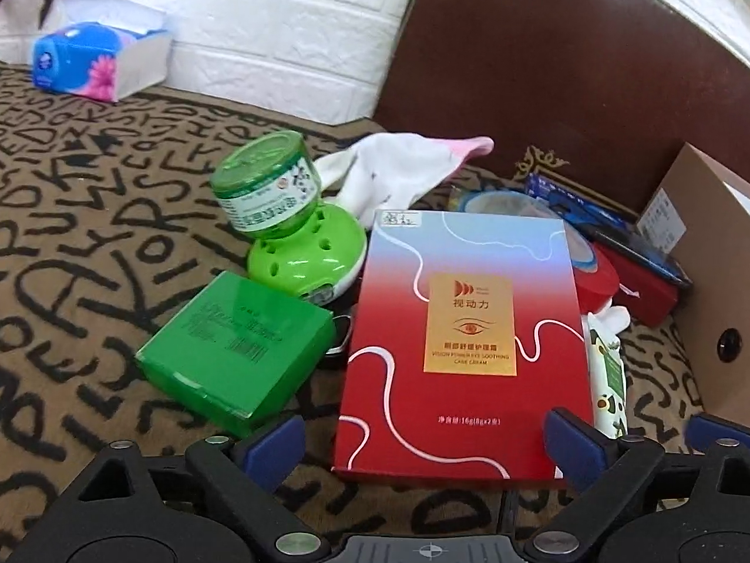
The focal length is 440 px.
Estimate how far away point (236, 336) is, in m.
0.163
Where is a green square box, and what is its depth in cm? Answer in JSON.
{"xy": [235, 347], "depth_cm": 15.9}
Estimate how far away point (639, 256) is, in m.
0.312
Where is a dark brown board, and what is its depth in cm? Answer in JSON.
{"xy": [557, 87], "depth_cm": 37.7}
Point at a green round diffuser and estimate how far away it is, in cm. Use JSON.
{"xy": [309, 259], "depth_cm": 19.3}
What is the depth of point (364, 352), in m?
0.177
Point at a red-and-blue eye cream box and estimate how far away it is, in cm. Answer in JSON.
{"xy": [468, 335], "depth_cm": 18.5}
